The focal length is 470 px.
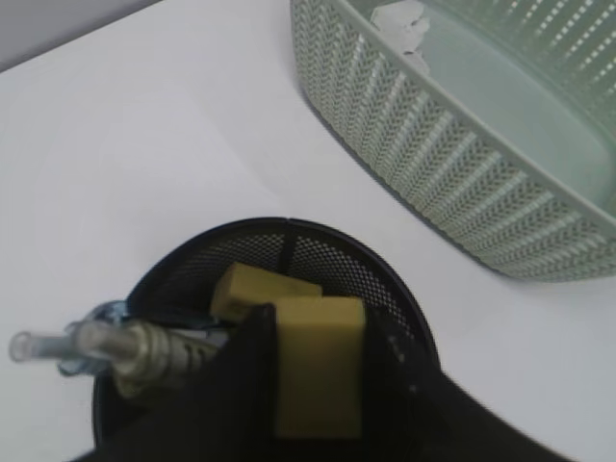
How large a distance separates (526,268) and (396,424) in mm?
154

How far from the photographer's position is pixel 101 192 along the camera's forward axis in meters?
0.226

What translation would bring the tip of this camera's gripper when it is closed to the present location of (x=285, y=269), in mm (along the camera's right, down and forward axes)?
(-10, -14, 33)

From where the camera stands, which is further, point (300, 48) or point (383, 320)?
point (300, 48)

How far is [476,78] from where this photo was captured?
0.952 ft

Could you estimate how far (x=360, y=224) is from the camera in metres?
0.241

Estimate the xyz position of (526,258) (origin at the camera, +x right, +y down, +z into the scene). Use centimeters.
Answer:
(9.2, 1.9, 20.2)

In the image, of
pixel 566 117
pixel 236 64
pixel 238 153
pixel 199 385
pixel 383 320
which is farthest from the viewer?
pixel 566 117

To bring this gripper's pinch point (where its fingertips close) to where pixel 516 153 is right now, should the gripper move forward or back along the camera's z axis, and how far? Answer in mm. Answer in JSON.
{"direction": "forward", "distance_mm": 40}

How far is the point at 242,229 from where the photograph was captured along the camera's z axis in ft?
0.433

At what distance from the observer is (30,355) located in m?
0.079

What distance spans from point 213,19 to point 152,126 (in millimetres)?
80

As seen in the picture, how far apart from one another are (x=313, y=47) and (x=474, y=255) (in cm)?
13.0

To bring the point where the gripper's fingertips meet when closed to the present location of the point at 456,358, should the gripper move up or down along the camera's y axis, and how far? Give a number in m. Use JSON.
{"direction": "down", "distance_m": 0.035}

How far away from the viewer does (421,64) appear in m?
0.235

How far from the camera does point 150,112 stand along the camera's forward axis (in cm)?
24.7

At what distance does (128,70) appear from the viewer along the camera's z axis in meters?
0.254

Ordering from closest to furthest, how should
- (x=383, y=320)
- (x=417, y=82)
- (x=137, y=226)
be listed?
(x=383, y=320)
(x=417, y=82)
(x=137, y=226)

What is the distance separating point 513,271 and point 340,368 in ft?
0.477

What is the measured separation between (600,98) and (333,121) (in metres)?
0.161

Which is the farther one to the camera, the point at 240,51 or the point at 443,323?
the point at 240,51

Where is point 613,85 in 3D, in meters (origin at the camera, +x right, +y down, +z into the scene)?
(0.172, -0.072, 0.269)

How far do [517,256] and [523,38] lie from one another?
0.513 feet

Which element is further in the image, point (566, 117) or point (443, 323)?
point (566, 117)

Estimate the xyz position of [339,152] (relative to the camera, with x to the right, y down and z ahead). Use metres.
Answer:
(0.017, -0.033, 0.257)

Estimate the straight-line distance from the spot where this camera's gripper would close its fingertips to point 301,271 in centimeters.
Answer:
3.7

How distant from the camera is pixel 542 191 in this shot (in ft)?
0.539
